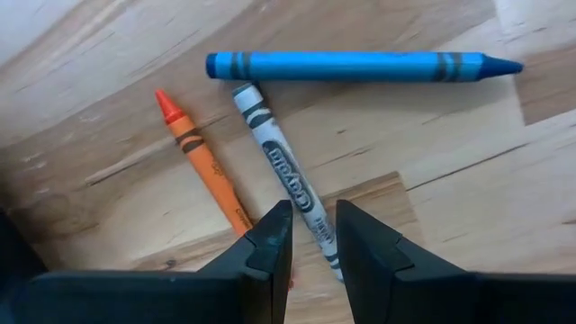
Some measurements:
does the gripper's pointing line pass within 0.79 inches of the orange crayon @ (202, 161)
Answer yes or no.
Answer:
No
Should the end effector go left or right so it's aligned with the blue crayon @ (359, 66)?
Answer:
right
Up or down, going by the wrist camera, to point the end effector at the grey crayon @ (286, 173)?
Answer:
up
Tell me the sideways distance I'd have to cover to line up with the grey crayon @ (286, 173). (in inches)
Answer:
0.4 to the left
